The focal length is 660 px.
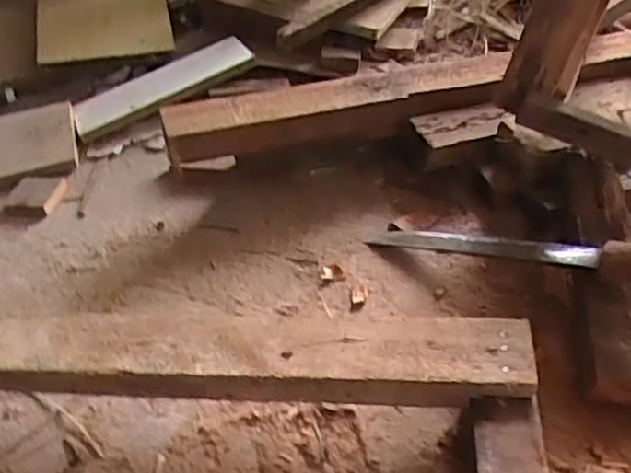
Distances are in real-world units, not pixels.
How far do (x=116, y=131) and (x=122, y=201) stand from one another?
0.155 meters

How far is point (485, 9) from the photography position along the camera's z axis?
1.022m

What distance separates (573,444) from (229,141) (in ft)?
1.500

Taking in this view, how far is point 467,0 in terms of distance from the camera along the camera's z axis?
3.436ft

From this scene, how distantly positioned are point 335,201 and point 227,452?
12.59 inches

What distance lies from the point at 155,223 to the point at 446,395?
423mm

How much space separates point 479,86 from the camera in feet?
2.562

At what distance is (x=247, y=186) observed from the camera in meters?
0.776

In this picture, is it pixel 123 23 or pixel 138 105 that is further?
pixel 123 23

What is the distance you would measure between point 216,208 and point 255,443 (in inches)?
12.02

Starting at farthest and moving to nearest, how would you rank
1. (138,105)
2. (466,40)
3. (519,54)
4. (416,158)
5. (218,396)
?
(466,40)
(138,105)
(416,158)
(519,54)
(218,396)

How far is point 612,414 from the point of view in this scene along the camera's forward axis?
545 millimetres

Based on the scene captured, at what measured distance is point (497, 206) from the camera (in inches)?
29.28

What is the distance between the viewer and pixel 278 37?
93.1cm

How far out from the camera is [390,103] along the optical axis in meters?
0.752

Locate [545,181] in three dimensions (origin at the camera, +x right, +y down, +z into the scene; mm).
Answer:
(249, -59, 710)

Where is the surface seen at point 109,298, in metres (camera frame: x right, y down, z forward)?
(-0.216, 0.065, 0.688)

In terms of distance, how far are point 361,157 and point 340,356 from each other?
1.076 ft

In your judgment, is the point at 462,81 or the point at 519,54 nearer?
the point at 519,54

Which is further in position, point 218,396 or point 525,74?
point 525,74

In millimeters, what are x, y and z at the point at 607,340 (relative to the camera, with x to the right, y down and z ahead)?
(242, 87, 543)

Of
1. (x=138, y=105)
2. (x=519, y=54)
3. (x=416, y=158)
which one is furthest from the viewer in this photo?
(x=138, y=105)

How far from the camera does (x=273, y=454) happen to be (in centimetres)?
54.2
